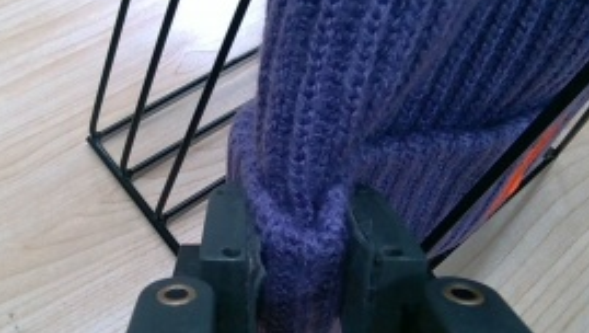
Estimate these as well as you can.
What is the depth value of the point at <51, 139>, in millimetres? 238 mm
Measure how far the point at <360, 38> and the point at <5, 40> are from each other. Answer in millimetres. 281 mm
Give me the depth of the point at <360, 38>. Answer in millimetres. 74 mm
Depth reading at the point at <62, 161>, in millimetres? 232 mm
If I'm looking through this camera, how far away is the point at <5, 40>, in millimetres? 276 mm
Give the depth of the point at <287, 79> relative to the camera. Answer in millimetres. 79 mm
Which would the camera see as farther away: the point at <22, 294> or the point at <491, 178>? the point at <22, 294>
